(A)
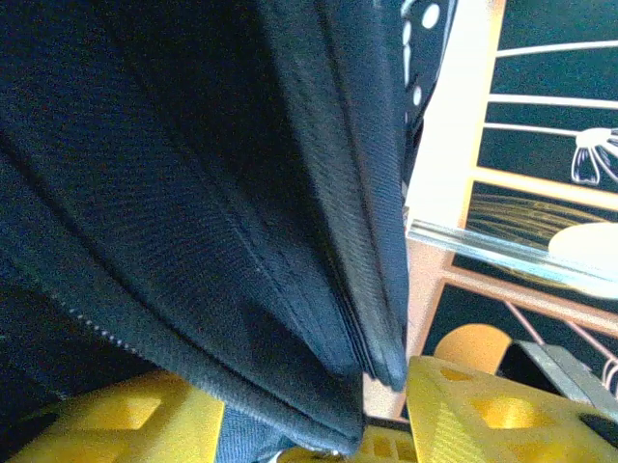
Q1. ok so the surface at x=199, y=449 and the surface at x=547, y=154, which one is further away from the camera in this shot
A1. surface at x=547, y=154

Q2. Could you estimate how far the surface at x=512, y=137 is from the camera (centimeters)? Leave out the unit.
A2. 55.5

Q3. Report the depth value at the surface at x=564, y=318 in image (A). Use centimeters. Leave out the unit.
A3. 78.2

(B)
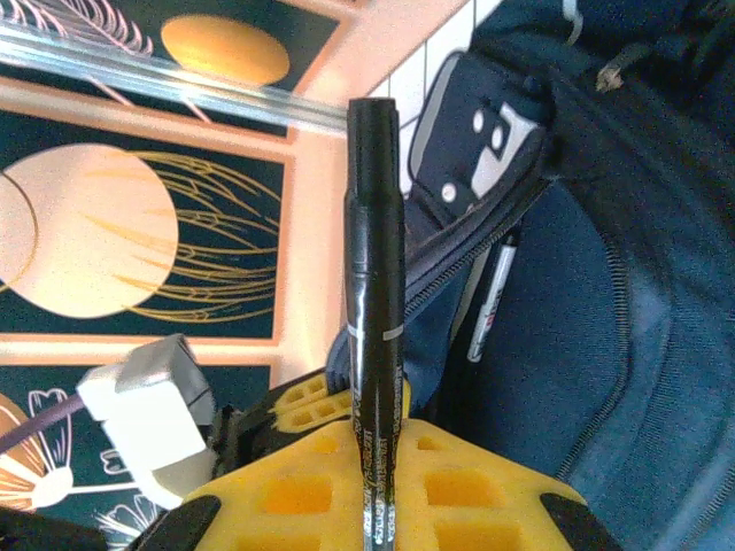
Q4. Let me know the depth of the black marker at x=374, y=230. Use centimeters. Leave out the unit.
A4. 7.1

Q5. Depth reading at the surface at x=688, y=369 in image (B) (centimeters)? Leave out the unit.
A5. 16.7

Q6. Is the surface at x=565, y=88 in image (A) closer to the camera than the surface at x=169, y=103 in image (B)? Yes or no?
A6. Yes.

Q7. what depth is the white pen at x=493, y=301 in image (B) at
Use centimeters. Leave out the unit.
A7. 30.0

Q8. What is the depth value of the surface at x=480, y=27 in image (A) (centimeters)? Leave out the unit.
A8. 42.5

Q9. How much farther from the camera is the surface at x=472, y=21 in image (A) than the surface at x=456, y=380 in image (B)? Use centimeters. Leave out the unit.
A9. 9.2

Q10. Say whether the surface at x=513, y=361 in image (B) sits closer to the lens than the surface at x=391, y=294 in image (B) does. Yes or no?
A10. No.

